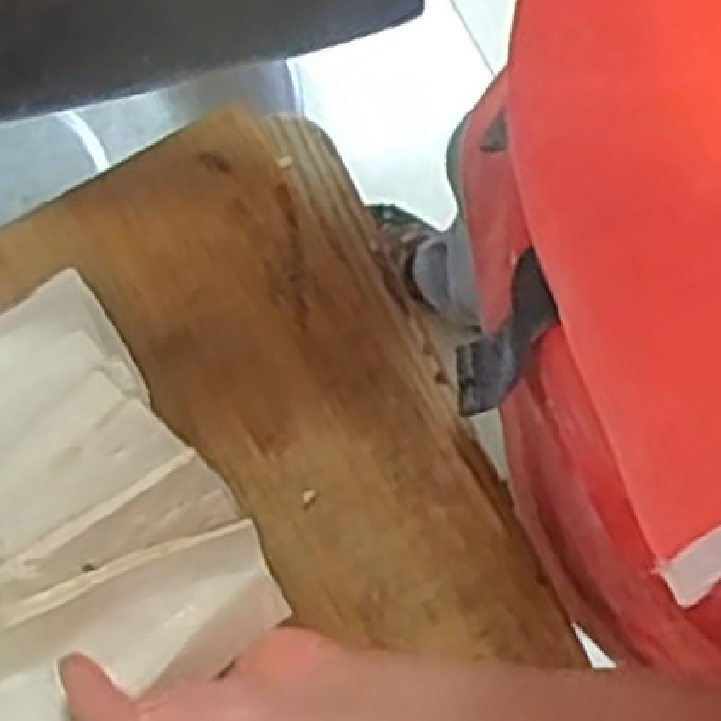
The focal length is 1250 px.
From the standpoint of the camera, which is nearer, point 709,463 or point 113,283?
point 709,463

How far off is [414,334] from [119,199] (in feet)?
0.501

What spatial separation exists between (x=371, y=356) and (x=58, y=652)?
7.13 inches

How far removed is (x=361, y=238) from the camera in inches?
23.85

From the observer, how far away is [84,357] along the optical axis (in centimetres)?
53.5

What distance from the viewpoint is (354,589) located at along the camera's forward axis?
22.00 inches

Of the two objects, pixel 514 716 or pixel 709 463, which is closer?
pixel 709 463

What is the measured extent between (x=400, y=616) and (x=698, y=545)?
33.3 cm

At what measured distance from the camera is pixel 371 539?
559mm

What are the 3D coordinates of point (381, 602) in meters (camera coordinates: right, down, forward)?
(0.009, 0.103, 0.557)

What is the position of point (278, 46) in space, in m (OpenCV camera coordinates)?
(-0.031, -0.117, 0.457)

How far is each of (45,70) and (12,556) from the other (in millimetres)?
194

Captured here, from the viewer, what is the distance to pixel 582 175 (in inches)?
9.16

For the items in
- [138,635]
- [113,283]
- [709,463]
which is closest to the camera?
[709,463]

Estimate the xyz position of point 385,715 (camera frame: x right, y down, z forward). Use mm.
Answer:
(8, 110, 413)

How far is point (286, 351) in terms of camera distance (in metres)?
0.571

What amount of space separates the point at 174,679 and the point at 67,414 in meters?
0.115

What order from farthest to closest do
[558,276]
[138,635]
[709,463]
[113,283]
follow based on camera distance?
[113,283]
[138,635]
[558,276]
[709,463]

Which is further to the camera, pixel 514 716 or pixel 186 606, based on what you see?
pixel 186 606

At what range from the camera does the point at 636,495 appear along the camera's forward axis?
0.254 m

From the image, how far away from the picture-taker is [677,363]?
9.03 inches

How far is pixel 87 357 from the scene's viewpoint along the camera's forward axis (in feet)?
1.757

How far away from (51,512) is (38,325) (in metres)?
0.087
